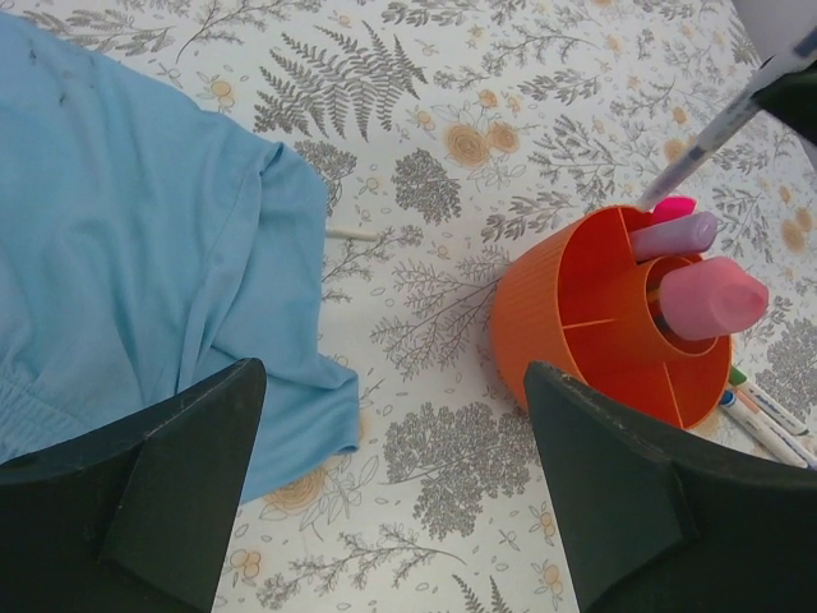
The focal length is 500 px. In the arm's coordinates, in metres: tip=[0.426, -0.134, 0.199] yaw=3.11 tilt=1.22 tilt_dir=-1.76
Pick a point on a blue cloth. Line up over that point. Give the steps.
Blue cloth: at (162, 229)
Spot straight below the gripper: (284, 422)
Error right in the picture ≈ -0.081 m
Error up in the picture ≈ 0.103 m
Picture right, in the arm's axes = (cos(yaw), sin(yaw)) = (cos(3.11), sin(3.11)) = (-1.000, 0.032)
Picture up, in the arm's axes = (-sin(yaw), cos(yaw)) = (-0.032, -1.000)
Move = error right × picture right + error up × picture up = -0.081 × (-1.000, 0.032) + 0.103 × (-0.032, -1.000) = (0.078, -0.106) m
Target = tip + move = (0.426, -0.134) + (0.078, -0.106) = (0.504, -0.240) m
Distance to move = √(0.078² + (-0.106)²) = 0.132 m
Lined up before the move (within 0.02 m)? 0.132 ≥ 0.02, so no
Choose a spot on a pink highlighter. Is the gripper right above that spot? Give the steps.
Pink highlighter: at (710, 299)
Spot straight below the gripper: (284, 422)
Error right in the picture ≈ 0.184 m
Error up in the picture ≈ 0.056 m
Picture right, in the arm's axes = (cos(yaw), sin(yaw)) = (cos(3.11), sin(3.11)) = (-1.000, 0.032)
Picture up, in the arm's axes = (-sin(yaw), cos(yaw)) = (-0.032, -1.000)
Move = error right × picture right + error up × picture up = 0.184 × (-1.000, 0.032) + 0.056 × (-0.032, -1.000) = (-0.186, -0.050) m
Target = tip + move = (0.426, -0.134) + (-0.186, -0.050) = (0.240, -0.184) m
Distance to move = √((-0.186)² + (-0.050)²) = 0.193 m
Lined up (within 0.02 m)? 0.193 ≥ 0.02, so no
